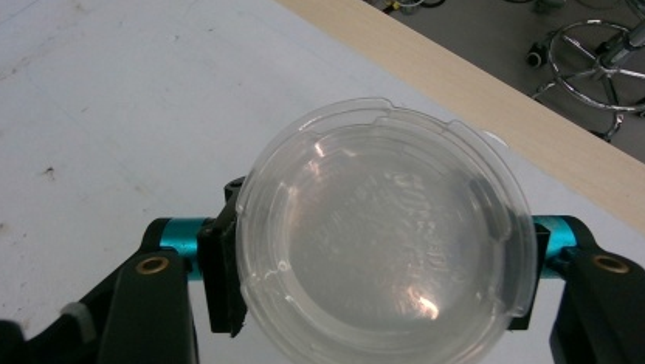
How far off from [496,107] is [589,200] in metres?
0.11

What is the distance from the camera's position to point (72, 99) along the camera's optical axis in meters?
0.29

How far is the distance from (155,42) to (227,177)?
158mm

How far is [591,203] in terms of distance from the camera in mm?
251

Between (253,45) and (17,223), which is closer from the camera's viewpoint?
(17,223)

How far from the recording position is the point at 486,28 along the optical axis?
1162 millimetres

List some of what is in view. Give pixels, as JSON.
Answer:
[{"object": "clear container", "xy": [383, 225]}]

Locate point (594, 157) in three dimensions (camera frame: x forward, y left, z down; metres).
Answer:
(0.286, -0.232, -0.021)

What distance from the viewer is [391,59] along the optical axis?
32.4cm

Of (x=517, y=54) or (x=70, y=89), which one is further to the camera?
(x=517, y=54)

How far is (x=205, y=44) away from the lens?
30.7 centimetres

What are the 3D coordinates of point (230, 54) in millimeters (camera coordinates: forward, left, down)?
(303, 83, -115)

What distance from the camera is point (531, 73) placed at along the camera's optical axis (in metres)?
1.09

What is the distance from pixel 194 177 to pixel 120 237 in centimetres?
6.7

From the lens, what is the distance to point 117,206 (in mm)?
250

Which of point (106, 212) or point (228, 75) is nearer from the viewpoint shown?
point (106, 212)

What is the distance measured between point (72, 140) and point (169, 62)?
0.338ft

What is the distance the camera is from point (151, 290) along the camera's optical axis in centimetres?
6.0
